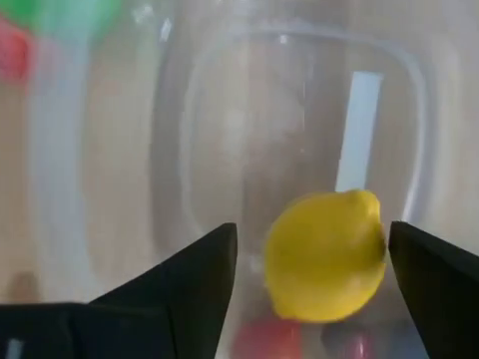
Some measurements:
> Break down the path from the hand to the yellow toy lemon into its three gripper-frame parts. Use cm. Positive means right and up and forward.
[0.2, -0.2, -0.4]
